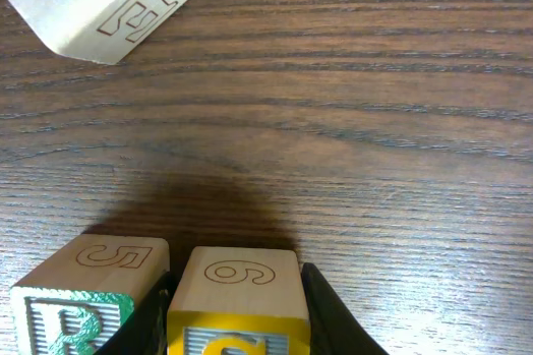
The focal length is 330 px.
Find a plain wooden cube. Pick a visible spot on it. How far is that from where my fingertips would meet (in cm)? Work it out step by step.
Where the fingertips would meet: pixel (229, 289), depth ≈ 9.5 cm
Plain wooden cube: pixel (237, 309), depth ≈ 7.3 cm
Forward = object depth - fingertip depth = 7.3 - 9.5 = -2.2 cm
Right of the fingertips ≈ 0.2 cm
Down from the fingertips ≈ -0.3 cm
Total distance = sqrt(forward^2 + right^2 + down^2) = sqrt((-2.2)^2 + 0.2^2 + (-0.3)^2) = 2.2 cm
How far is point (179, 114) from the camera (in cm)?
9.5
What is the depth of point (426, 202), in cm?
9.4
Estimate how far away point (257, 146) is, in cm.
9.5
